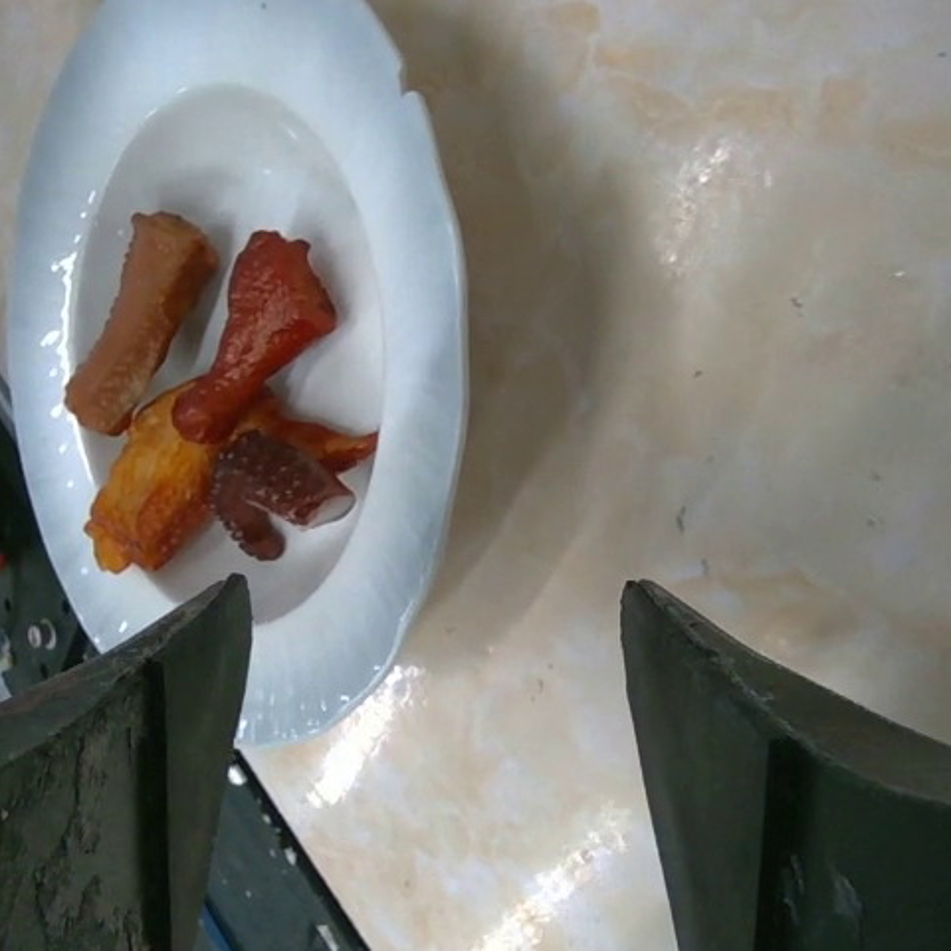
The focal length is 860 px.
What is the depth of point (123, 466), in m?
0.262
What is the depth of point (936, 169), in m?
0.148
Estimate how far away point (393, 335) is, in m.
0.184
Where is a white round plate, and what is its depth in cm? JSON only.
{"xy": [232, 117], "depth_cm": 23.2}
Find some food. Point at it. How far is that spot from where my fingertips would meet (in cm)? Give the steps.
Where the fingertips would meet: pixel (435, 600), depth ≈ 14.9 cm
Food: pixel (169, 268), depth ≈ 25.1 cm
Ahead = object depth − fingertip depth = 25.1 − 14.9 = 10.2 cm
Right of the fingertips ≈ -8.1 cm
Down from the fingertips ≈ -8.3 cm
Total distance = √(ahead² + right² + down²) = √(10.2² + (-8.1)² + (-8.3)²) = 15.4 cm
